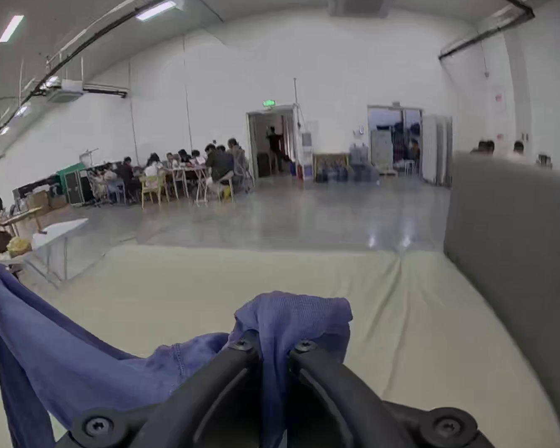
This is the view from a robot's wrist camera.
Okay, the point at (437, 188) versus the point at (285, 77): which one's closer to the camera?
a. the point at (437, 188) b. the point at (285, 77)

a.

Tell me the distance between the camera and the point at (241, 196).
a. 226 centimeters b. 344 centimeters c. 801 centimeters d. 525 centimeters

d.

The point at (428, 97) and the point at (145, 134): which is further from the camera?
a. the point at (145, 134) b. the point at (428, 97)

a.

